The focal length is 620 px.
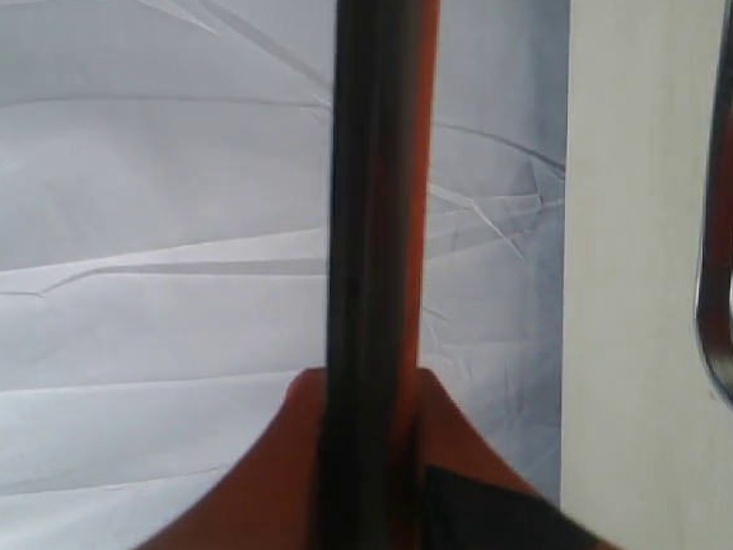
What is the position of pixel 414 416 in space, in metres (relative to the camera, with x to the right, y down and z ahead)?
(0.007, 0.021, 0.096)

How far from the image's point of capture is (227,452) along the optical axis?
69.5 cm

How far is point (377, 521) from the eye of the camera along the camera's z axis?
0.299ft

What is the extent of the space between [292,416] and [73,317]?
0.616 metres

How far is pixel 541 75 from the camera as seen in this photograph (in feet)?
2.058

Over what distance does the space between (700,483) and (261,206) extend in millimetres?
437

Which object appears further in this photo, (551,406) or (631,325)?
(551,406)

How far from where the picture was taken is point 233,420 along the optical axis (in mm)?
687

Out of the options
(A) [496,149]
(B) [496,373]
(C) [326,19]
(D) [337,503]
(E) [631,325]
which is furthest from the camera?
(B) [496,373]

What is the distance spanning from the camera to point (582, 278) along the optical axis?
1.869 feet

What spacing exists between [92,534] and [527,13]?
712mm

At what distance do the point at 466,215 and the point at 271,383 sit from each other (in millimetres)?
275

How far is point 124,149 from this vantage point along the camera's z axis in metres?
0.603

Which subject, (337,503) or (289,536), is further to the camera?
(337,503)

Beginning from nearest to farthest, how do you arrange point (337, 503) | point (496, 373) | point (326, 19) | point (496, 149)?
1. point (337, 503)
2. point (326, 19)
3. point (496, 149)
4. point (496, 373)

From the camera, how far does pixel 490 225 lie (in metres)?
0.662

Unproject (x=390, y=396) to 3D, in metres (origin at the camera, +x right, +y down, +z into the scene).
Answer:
(0.003, 0.017, 0.087)

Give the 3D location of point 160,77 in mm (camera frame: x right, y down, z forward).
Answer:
(-196, -189, 592)

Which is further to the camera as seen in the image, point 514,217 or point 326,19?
point 514,217

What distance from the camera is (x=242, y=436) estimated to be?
0.693 metres

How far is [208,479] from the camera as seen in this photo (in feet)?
2.298

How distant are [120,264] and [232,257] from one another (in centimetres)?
11.1

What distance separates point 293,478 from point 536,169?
61.5 cm
